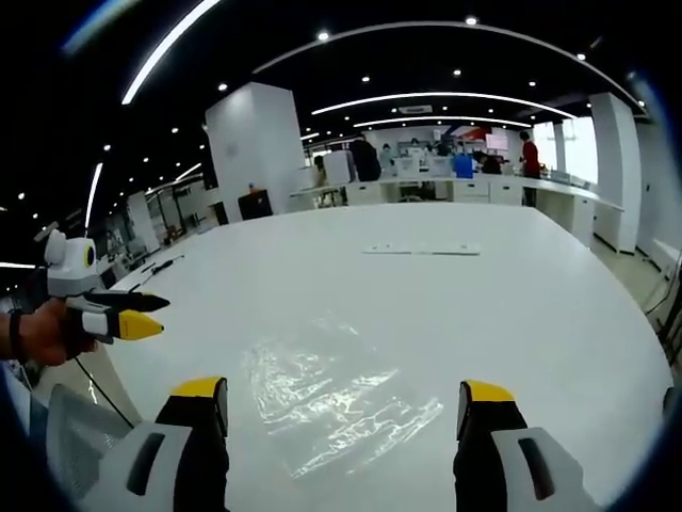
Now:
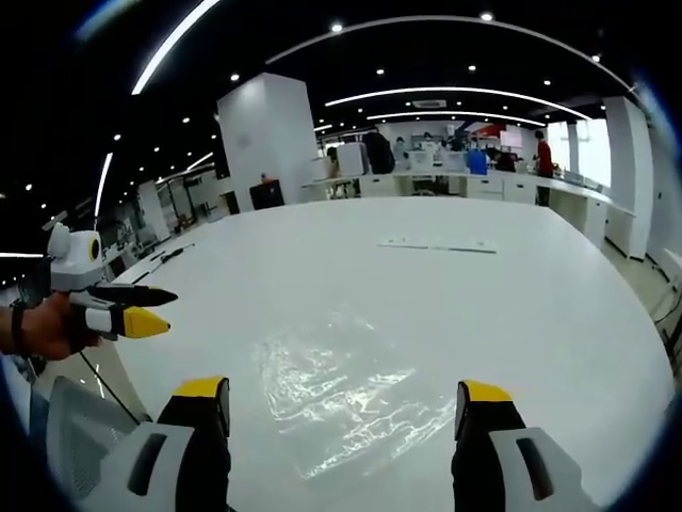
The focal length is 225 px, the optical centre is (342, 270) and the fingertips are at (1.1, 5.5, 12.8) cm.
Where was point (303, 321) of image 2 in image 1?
[289, 328]
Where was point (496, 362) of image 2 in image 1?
[480, 362]
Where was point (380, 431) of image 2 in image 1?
[365, 430]
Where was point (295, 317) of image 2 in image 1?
[282, 324]
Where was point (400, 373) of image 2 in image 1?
[382, 375]
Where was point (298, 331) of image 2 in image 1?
[285, 337]
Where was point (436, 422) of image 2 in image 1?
[419, 421]
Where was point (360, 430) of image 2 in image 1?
[345, 430]
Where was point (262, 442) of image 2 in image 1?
[253, 444]
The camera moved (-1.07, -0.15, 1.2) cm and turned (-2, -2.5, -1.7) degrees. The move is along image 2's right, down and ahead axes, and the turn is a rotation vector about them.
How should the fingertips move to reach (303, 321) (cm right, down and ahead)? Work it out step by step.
Same point in image 1: (289, 328)
Lens distortion: small
Corrected for the turn = (289, 328) rotated by (2, 2.5, 1.7) degrees = (298, 318)
Shift in x = 298 - 303 = -5 px, too small to triangulate
Estimated depth ≈ 34.2 cm
Right of the camera ≈ -6.1 cm
Down from the camera ≈ 8.0 cm
Offset = (right, down, depth) - fingertips = (-6.1, 8.0, 34.2) - (1.1, 5.5, 12.8) = (-7.2, 2.5, 21.4) cm
Between the fingers? no
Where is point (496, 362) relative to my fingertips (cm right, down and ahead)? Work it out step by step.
Same point in image 1: (480, 362)
Lens distortion: too large to triangulate
Estimated depth ≈ 20.5 cm
Right of the camera ≈ 18.3 cm
Down from the camera ≈ 10.9 cm
Offset = (right, down, depth) - fingertips = (18.3, 10.9, 20.5) - (1.1, 5.5, 12.8) = (17.2, 5.4, 7.7) cm
Between the fingers? no
